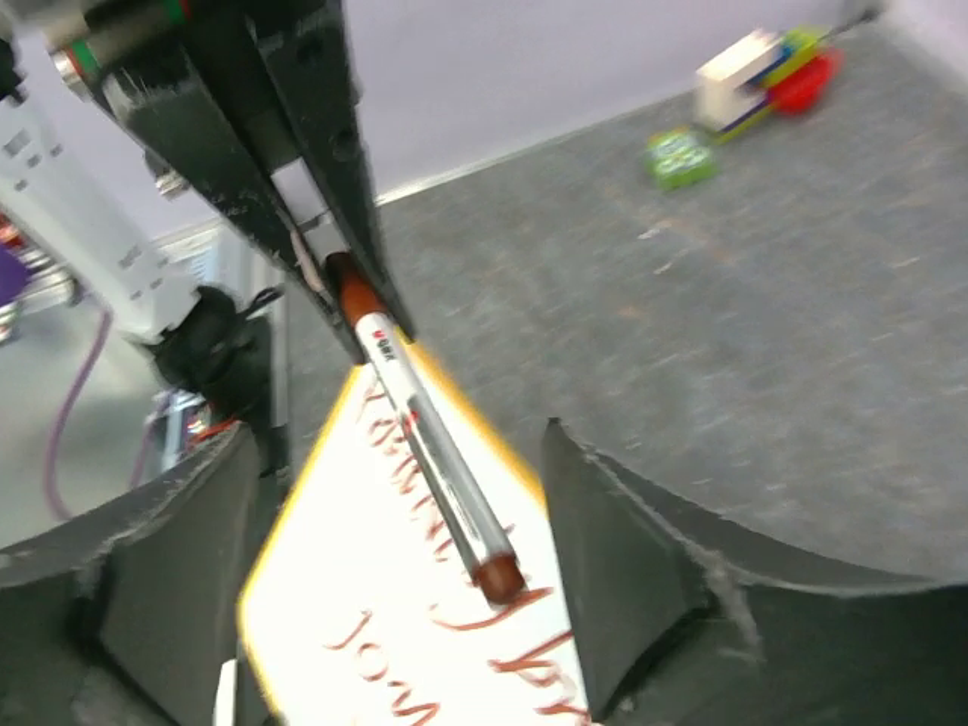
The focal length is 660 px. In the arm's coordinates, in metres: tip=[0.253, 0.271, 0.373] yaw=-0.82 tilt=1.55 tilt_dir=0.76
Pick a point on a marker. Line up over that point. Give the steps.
Marker: at (480, 537)
Where the gripper would land: (424, 480)
Gap right in the image ≈ 0.014 m
Gap up in the image ≈ -0.020 m
Image right, in the arm's axes = (cos(yaw), sin(yaw)) = (cos(-0.82), sin(-0.82)) = (0.682, -0.731)
Image up, in the arm's axes = (-sin(yaw), cos(yaw)) = (0.731, 0.682)
Move = gap right × image right + gap up × image up = 0.014 × (0.682, -0.731) + (-0.020) × (0.731, 0.682) = (-0.005, -0.024) m
Target = tip + move = (0.253, 0.271) + (-0.005, -0.024) = (0.248, 0.247) m
Distance to move = √((-0.005)² + (-0.024)²) = 0.025 m
Lined up before moving (within 0.02 m)? 0.025 ≥ 0.02, so no
